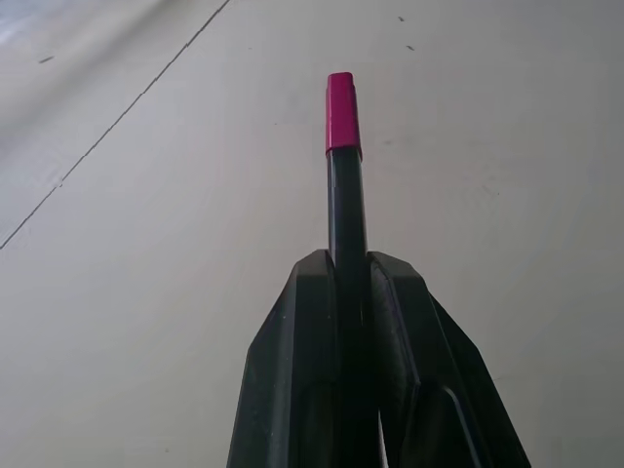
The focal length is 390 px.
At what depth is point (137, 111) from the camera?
0.803ft

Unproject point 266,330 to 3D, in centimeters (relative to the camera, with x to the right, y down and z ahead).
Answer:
(-0.8, 1.7, 6.9)

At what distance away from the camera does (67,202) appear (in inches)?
8.36

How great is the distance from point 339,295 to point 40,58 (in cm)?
31.6

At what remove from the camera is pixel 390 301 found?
2.73 inches

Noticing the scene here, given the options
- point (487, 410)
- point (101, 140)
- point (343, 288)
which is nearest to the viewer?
point (487, 410)

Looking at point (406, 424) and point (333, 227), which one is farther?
point (333, 227)

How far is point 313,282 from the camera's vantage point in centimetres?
7.3

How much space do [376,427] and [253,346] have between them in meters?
0.027

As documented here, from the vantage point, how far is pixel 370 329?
0.260 feet

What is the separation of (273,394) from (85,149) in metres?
0.229

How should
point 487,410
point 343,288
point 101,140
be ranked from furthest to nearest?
1. point 101,140
2. point 343,288
3. point 487,410

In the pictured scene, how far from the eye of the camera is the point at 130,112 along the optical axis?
0.248 meters

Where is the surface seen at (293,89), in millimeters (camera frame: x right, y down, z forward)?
(-11, -86, 224)

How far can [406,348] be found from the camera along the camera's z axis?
61 mm

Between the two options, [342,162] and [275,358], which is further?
[342,162]

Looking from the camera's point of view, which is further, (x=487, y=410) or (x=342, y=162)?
(x=342, y=162)

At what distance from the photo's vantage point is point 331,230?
93 mm

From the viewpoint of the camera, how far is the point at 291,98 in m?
0.219

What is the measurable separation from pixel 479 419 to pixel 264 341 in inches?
1.40

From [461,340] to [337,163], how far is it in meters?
0.055

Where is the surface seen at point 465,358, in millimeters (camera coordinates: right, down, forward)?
(25, 20, 62)

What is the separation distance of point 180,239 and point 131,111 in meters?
0.121
